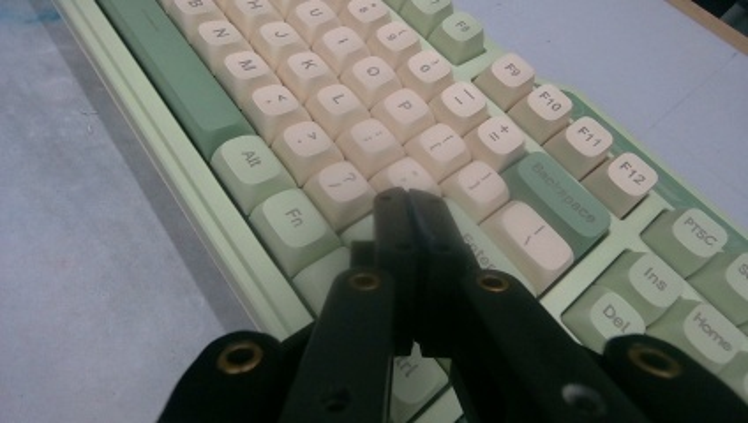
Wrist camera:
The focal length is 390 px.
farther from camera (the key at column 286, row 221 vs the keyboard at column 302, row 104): The keyboard
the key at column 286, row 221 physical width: 0.7 inches
